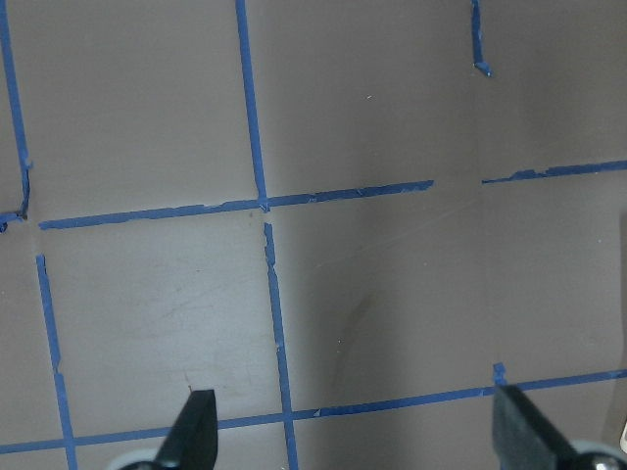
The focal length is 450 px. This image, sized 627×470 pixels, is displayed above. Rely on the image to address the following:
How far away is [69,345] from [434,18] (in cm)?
52.0

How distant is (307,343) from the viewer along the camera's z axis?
0.499 m

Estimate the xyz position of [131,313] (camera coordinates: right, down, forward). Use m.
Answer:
(-0.197, 0.083, 0.487)

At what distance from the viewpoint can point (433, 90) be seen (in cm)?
48.2

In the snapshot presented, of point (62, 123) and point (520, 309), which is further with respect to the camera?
point (520, 309)

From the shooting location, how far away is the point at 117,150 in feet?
1.547

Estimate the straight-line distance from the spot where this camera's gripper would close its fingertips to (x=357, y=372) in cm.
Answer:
35.8

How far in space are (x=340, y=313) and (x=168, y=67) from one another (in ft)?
1.038

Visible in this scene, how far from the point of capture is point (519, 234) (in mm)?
500

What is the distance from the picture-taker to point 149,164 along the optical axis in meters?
0.474

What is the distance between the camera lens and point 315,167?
48.3cm

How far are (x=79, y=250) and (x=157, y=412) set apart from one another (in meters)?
0.194

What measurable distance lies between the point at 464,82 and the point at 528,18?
9.5 centimetres

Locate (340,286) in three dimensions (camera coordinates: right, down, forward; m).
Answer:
(0.026, 0.054, 0.495)

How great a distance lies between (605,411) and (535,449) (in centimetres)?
51.5

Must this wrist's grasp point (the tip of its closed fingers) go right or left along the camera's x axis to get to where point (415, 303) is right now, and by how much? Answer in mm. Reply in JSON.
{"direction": "right", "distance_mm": 97}

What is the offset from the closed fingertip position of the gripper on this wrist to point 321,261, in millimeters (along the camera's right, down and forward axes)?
(-6, -30, 332)

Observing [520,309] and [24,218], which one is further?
[520,309]

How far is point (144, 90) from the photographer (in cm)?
46.8

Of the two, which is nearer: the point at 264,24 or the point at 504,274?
the point at 264,24

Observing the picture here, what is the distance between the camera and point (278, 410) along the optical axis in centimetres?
50.4

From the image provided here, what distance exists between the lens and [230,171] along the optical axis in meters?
0.479

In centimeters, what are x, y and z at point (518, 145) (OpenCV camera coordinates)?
(21.9, -9.9, 49.2)

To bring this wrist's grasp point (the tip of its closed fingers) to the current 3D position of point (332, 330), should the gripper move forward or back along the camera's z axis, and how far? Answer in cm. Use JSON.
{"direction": "forward", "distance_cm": 33.9}

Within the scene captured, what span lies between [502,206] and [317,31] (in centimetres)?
27.1
